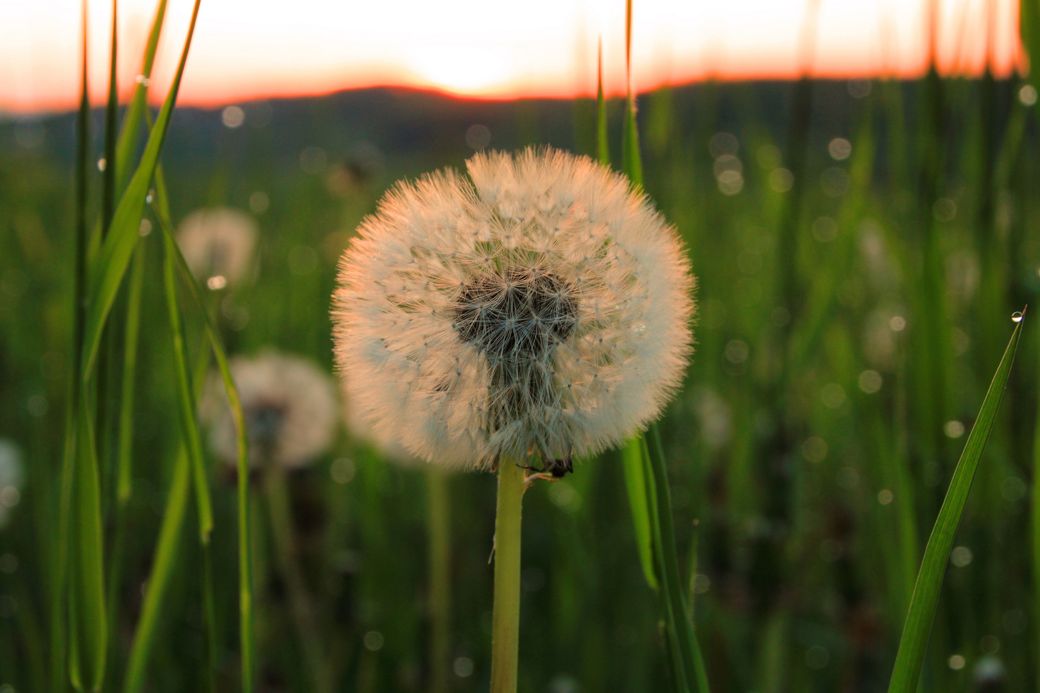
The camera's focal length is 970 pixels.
- How far does the dark seed center at [516, 313] lie from the point of view of this shot, in centimeters? Return JSON.
- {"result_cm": 12.8}
- For my lab report, what is the width of the dark seed center at [516, 313], in centimeters? Return JSON.
- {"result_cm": 1.6}
- the white fluffy sphere at [514, 312] how wide
[centimeters] Return JSON.
- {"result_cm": 4.7}
- depth of the white fluffy sphere at [514, 312]
[centimeters] Return JSON.
- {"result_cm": 12.8}
- The tall green grass blade at [187, 398] is how far from the camera, in centimeters? Return JSON.
- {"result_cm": 12.6}
